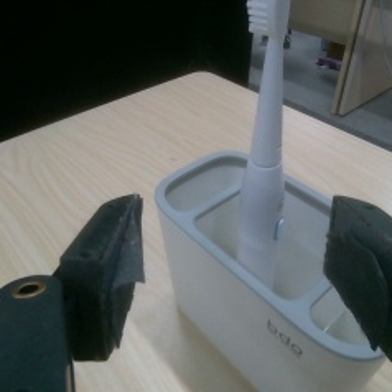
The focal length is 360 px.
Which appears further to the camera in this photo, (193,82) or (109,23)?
(109,23)

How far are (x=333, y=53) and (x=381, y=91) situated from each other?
1.376 ft

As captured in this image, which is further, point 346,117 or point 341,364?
point 346,117

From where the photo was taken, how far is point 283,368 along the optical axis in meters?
0.18

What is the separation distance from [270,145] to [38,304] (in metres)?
0.13

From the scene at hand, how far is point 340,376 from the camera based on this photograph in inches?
5.92

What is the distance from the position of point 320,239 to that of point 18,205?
0.31 metres

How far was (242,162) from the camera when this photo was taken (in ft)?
0.80

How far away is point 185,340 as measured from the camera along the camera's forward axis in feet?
0.86

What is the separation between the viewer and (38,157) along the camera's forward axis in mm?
447

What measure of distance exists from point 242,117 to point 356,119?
4.679 ft

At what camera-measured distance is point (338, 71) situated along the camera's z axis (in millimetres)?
2093

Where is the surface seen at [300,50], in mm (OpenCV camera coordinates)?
(699, -971, 2365)

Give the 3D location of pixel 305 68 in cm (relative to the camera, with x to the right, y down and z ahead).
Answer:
(66.5, -77.3, 215.2)

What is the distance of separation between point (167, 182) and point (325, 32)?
166.9 cm

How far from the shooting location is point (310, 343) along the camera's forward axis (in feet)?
0.49

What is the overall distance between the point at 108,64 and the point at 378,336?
2.264 ft

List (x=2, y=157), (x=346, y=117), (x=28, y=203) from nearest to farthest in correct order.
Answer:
(x=28, y=203) → (x=2, y=157) → (x=346, y=117)

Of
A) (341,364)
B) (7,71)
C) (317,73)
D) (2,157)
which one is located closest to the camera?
(341,364)

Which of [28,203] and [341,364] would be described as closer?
[341,364]

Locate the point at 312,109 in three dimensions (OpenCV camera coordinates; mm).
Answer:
(587, -436, 1793)

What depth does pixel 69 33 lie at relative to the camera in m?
0.60

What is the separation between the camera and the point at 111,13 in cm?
63.6
